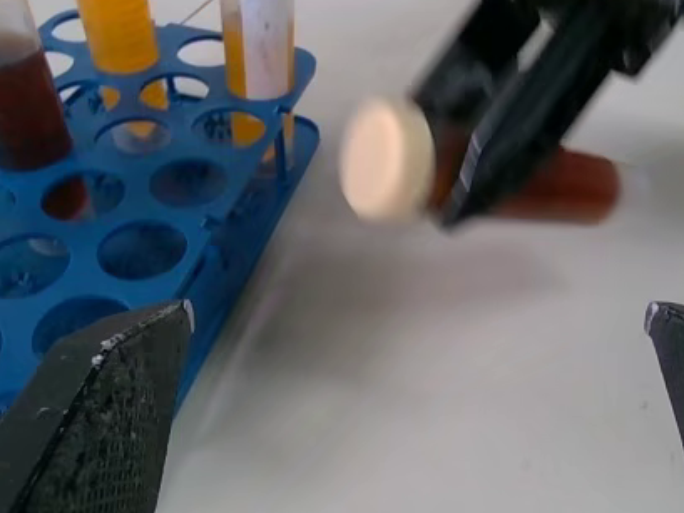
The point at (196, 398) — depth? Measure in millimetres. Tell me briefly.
Along the camera's viewing axis, the point at (196, 398) is 227 millimetres out.

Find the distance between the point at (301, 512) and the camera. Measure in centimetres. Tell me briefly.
In camera coordinates, the point at (301, 512) has a depth of 19.9 centimetres.

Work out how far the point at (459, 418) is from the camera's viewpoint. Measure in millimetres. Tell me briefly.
The point at (459, 418) is at a depth of 223 millimetres.

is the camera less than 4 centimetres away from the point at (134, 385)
No

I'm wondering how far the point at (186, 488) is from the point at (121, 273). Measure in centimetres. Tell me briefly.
Taking depth into account, the point at (121, 273) and the point at (186, 488) are 7.2 centimetres apart.

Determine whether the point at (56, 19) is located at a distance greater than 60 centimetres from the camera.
No

